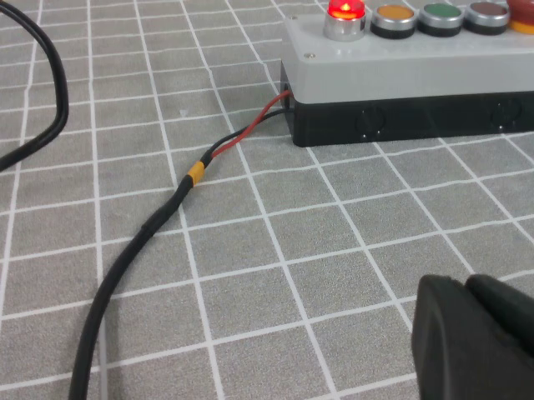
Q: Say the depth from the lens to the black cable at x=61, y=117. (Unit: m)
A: About 0.301 m.
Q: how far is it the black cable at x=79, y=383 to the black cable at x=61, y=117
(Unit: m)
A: About 0.158 m.
